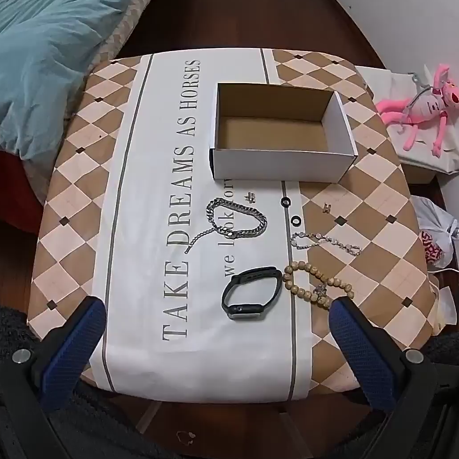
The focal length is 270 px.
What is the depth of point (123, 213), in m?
0.350
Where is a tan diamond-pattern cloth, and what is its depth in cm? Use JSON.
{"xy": [368, 210], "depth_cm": 34.3}
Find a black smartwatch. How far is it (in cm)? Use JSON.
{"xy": [237, 310], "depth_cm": 28.1}
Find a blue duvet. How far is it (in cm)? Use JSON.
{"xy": [34, 20], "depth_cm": 34.5}
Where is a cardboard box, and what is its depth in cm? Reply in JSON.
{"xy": [269, 132], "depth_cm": 39.5}
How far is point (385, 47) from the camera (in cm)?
96.1
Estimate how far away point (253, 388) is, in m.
0.272
